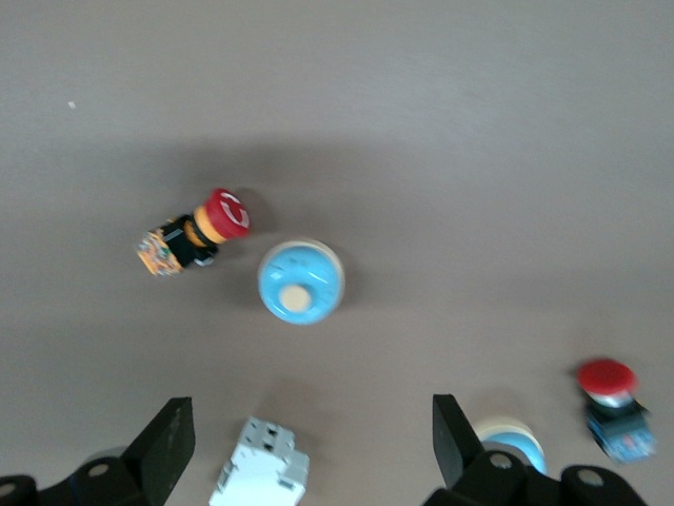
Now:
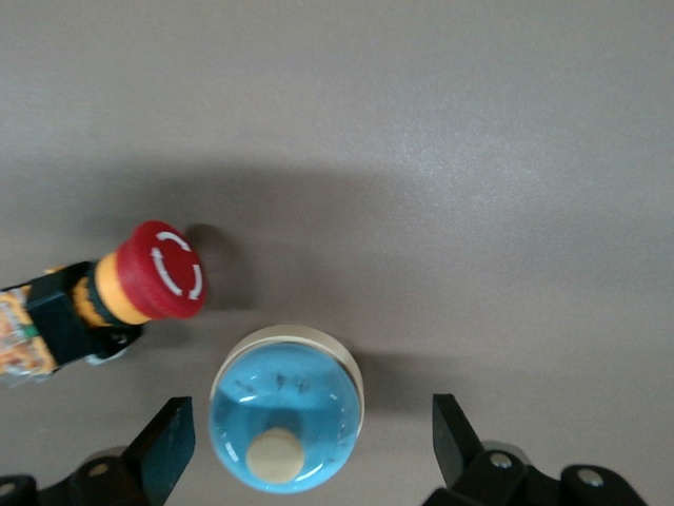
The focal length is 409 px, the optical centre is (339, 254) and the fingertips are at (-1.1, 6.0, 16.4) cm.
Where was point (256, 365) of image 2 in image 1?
[282, 255]
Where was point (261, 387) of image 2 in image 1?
[286, 266]
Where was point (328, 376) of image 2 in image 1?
[323, 261]
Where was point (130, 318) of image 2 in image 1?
[216, 240]
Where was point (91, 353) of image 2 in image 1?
[198, 259]
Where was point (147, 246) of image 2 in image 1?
[218, 200]
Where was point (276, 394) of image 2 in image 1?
[294, 270]
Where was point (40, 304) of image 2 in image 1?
[171, 237]
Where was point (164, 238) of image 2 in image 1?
[225, 196]
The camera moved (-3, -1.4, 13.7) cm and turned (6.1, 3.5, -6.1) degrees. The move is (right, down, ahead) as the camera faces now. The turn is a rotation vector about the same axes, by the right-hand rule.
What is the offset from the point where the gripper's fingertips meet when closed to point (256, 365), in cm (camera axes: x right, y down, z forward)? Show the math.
Same point in image 1: (282, 255)
Lens distortion: small
With the camera's turn undone = (282, 255) rotated by (-6.1, -3.5, 6.1) degrees = (254, 291)
Parallax in y = 291 - 365 = -74 px
Pixels from centre = 291 - 254 = 37 px
Depth = (focal length · move down - pixels from centre · move ahead) / parallax = (409 · (-1.4) - 37 · 13.7) / (-74) = (-572.6 - 506.9) / (-74) = -1079.5 / (-74) = 14.6 cm
Right of the camera = (x - centre x) · depth / focal length = (256 - 339) · 14.6 / 409 = -3.0 cm
Down from the camera = (y - centre y) · depth / focal length = (365 - 254) · 14.6 / 409 = 4.0 cm
From the fingertips = (right, down, depth) - fingertips = (-3.0, 4.0, 14.6) - (-1.1, 6.0, 16.4) = (-1.9, -2.0, -1.8) cm
Would the fingertips close on that exact spot? no
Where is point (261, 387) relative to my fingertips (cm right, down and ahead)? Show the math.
Same point in image 1: (286, 266)
Lens distortion: small
With the camera's turn undone = (286, 266) rotated by (-6.1, -3.5, 6.1) degrees = (257, 303)
Parallax in y = 303 - 387 = -84 px
Pixels from centre = 303 - 254 = 49 px
Depth = (focal length · move down - pixels from centre · move ahead) / parallax = (409 · (-1.4) - 49 · 13.7) / (-84) = (-572.6 - 671.3) / (-84) = -1243.9 / (-84) = 14.8 cm
Right of the camera = (x - centre x) · depth / focal length = (261 - 339) · 14.8 / 409 = -2.8 cm
Down from the camera = (y - centre y) · depth / focal length = (387 - 254) · 14.8 / 409 = 4.8 cm
From the fingertips = (right, down, depth) - fingertips = (-2.8, 4.8, 14.8) - (-1.1, 6.0, 16.4) = (-1.7, -1.2, -1.6) cm
Would the fingertips close on that exact spot? maybe
